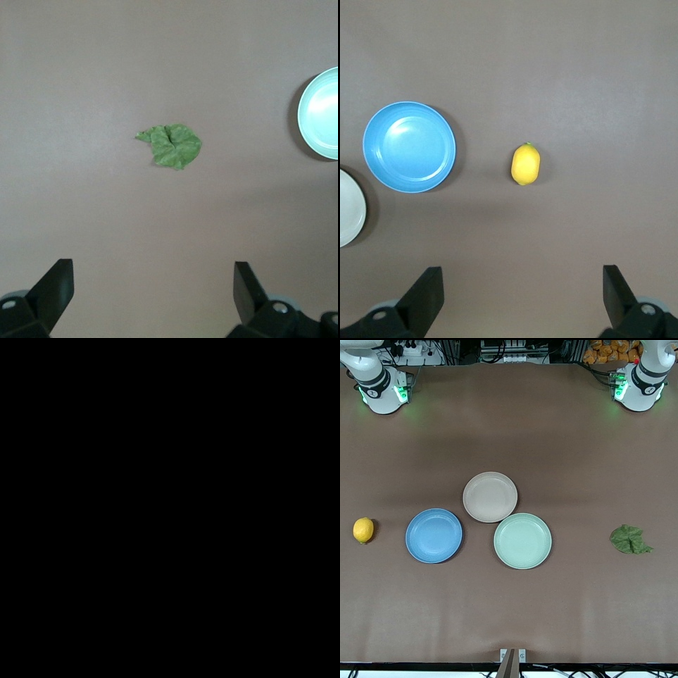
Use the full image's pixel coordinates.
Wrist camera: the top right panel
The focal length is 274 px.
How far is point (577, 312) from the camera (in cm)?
67.0
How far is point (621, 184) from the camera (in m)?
0.63
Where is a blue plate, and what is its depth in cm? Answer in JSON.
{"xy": [409, 147], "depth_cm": 60.2}
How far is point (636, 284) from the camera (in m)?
0.67
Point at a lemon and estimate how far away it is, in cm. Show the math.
Pixel: (525, 164)
Opposite edges: (521, 185), (529, 143)
Size in the image = √((529 − 521)² + (185 − 143)²) = 43 px
Real size ≈ 9.1 cm
Distance = focal length × real size / size in the image = 274 × 9.1 / 43 = 58.0 cm
